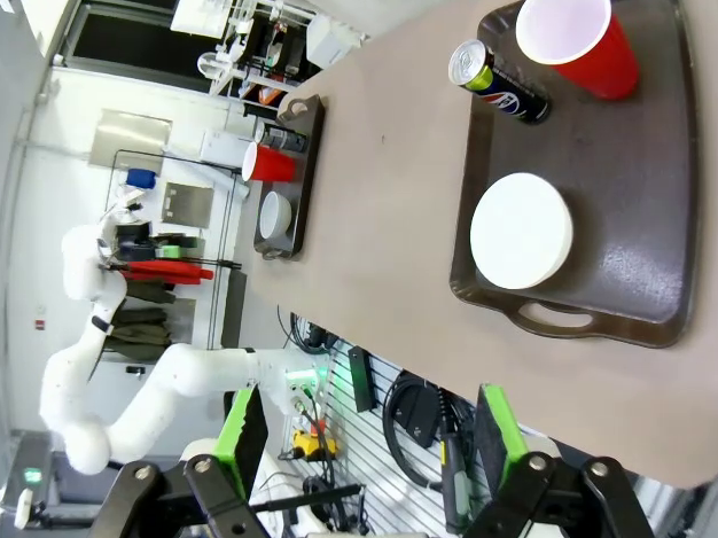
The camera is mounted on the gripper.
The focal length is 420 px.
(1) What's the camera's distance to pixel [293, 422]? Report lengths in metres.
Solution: 1.078
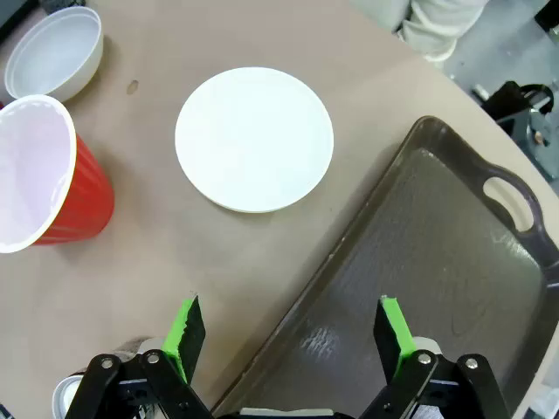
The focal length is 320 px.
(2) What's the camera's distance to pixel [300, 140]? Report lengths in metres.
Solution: 0.224
